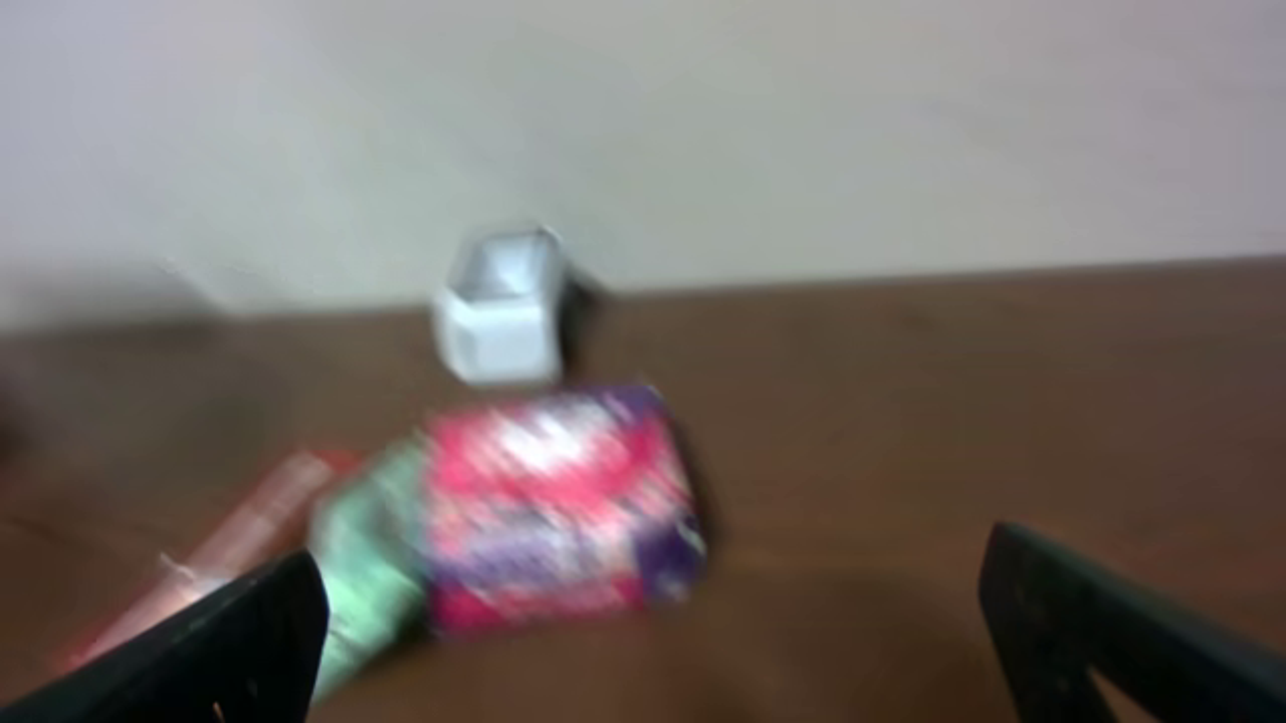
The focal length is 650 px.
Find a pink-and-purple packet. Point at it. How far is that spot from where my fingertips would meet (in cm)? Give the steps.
Where the fingertips would meet: at (635, 598), depth ≈ 9.5 cm
Pink-and-purple packet: at (559, 515), depth ≈ 29.4 cm
Forward = object depth − fingertip depth = 29.4 − 9.5 = 19.9 cm
Right of the fingertips ≈ -3.5 cm
Down from the fingertips ≈ 3.6 cm
Total distance = √(forward² + right² + down²) = √(19.9² + (-3.5)² + 3.6²) = 20.5 cm
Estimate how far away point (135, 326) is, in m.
0.76
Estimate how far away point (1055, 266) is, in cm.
55.1
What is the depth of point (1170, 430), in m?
0.36
